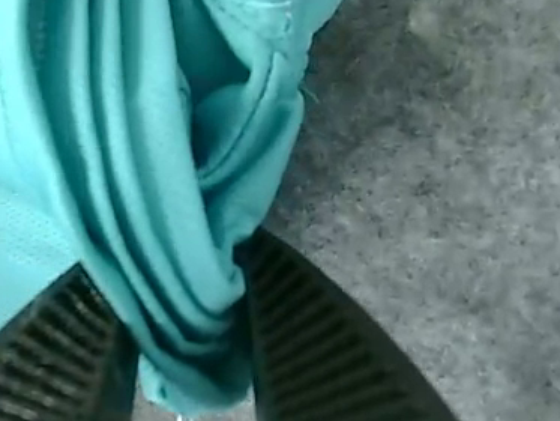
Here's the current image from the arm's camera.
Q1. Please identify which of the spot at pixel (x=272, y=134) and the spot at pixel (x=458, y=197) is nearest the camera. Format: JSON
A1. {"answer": "spot at pixel (x=272, y=134)"}

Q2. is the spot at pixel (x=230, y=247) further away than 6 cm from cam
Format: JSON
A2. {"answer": true}

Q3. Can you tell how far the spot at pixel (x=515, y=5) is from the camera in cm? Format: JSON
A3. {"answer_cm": 14}

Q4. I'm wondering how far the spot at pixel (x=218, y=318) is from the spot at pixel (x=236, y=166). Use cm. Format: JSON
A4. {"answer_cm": 3}

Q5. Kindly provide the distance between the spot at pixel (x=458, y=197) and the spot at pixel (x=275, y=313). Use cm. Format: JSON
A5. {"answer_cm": 6}

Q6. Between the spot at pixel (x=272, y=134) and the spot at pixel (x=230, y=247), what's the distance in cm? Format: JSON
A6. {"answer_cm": 2}

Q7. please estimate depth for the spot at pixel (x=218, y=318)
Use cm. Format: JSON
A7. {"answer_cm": 12}

